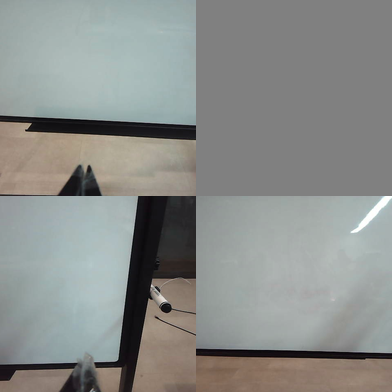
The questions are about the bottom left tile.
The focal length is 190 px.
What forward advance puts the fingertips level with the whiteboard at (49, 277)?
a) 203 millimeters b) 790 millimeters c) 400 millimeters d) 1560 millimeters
a
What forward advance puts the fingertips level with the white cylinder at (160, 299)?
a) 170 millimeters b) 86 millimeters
a
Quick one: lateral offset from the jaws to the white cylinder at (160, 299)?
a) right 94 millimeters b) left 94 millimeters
a
